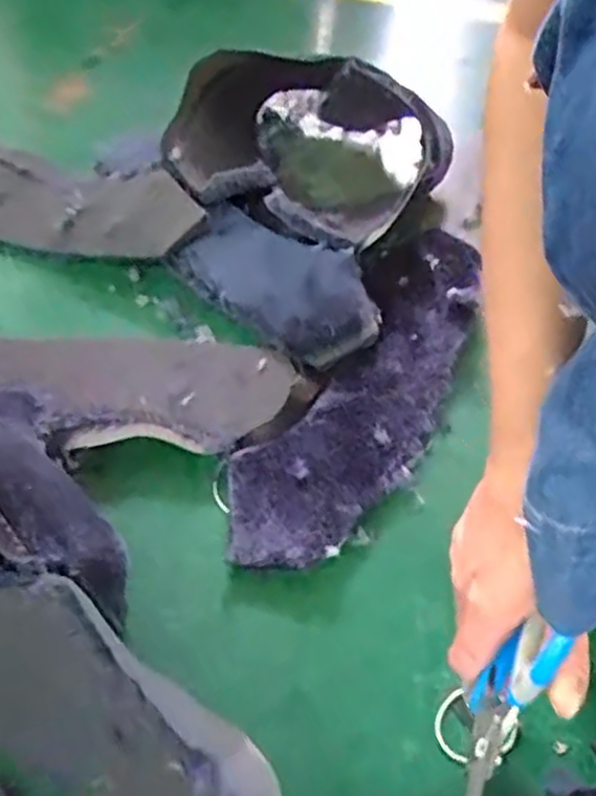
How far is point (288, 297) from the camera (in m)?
0.570
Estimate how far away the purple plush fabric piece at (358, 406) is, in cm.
53.2
